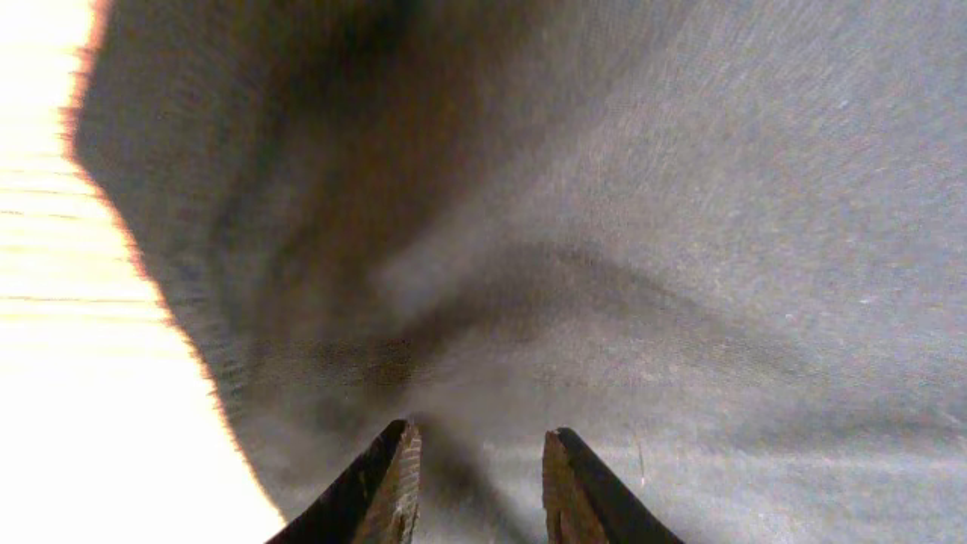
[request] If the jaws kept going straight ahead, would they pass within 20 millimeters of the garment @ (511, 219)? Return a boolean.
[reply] false
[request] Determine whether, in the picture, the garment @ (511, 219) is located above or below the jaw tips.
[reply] above
